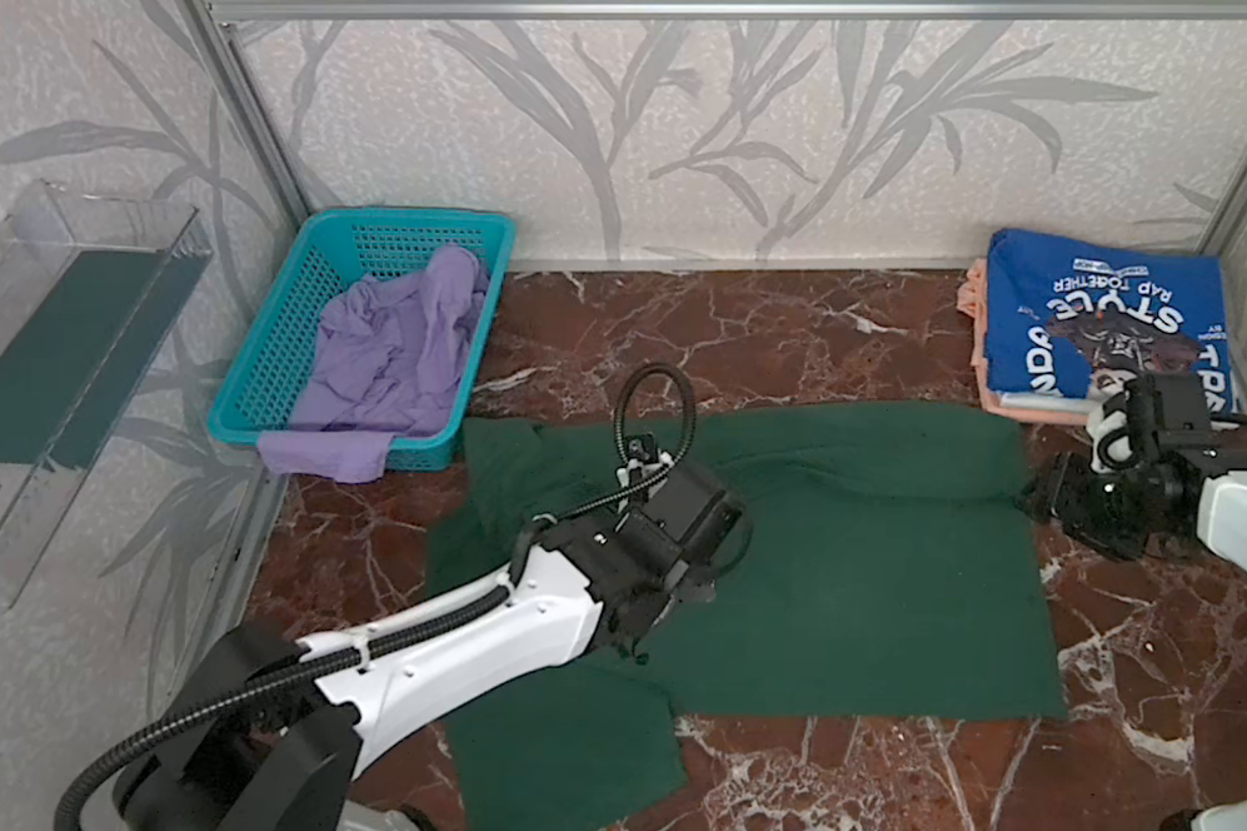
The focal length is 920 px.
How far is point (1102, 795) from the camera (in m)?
0.823
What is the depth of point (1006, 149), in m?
1.157
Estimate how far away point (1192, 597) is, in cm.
93.9
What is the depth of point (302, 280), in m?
1.122
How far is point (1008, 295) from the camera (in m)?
1.090
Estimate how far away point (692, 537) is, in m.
0.676
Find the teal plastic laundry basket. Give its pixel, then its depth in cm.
(267, 391), 103.9 cm
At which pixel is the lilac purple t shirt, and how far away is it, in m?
(392, 357), 1.122 m
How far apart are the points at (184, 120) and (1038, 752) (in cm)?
106.4
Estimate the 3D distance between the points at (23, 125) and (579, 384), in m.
0.587
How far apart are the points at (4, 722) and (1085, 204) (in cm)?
125.7
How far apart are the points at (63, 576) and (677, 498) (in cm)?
55.5
